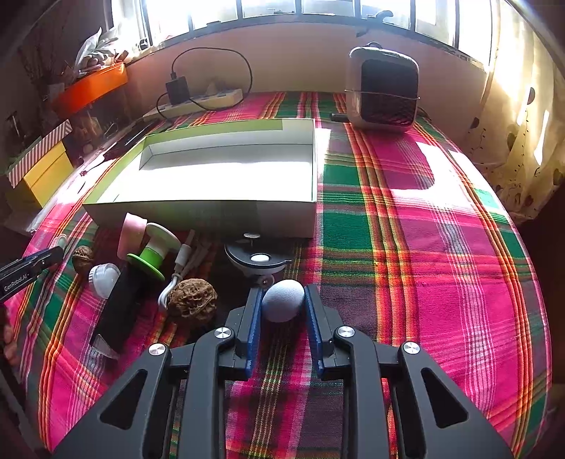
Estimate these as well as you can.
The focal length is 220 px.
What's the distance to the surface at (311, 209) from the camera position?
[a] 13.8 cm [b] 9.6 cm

[a]

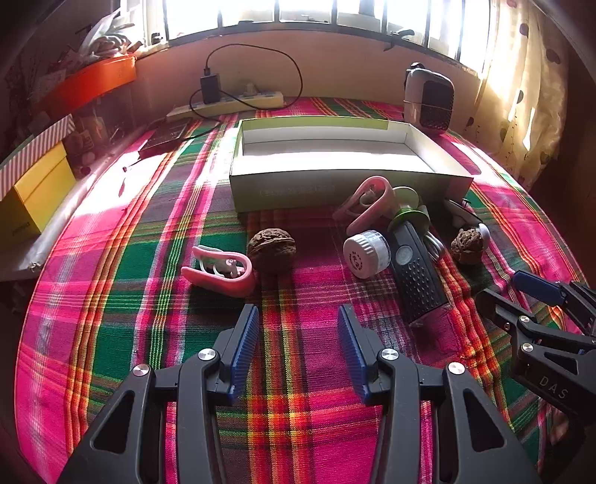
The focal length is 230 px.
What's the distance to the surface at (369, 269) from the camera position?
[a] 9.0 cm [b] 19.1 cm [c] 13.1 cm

[c]

